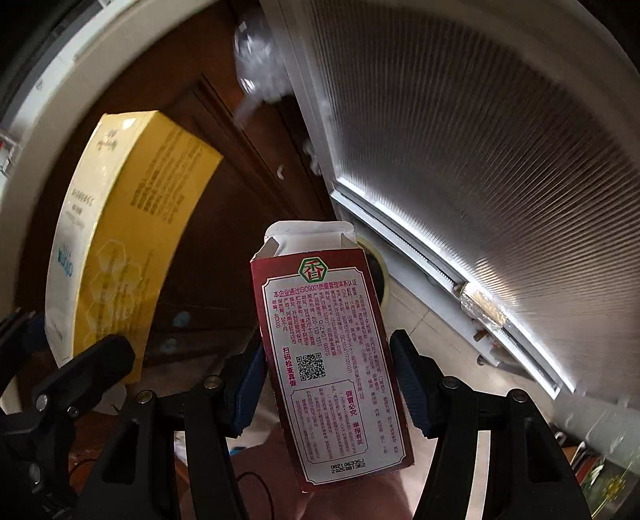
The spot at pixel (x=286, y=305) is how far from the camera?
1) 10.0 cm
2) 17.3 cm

1)

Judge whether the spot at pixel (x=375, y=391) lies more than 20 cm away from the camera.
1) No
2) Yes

1)

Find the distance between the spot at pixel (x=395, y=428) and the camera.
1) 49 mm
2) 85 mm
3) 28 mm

2)

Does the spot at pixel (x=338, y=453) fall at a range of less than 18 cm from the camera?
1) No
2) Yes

2)

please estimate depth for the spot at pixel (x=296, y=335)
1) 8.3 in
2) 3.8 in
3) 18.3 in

2)

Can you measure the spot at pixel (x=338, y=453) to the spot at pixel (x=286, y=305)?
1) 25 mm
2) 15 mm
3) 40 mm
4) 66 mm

4)

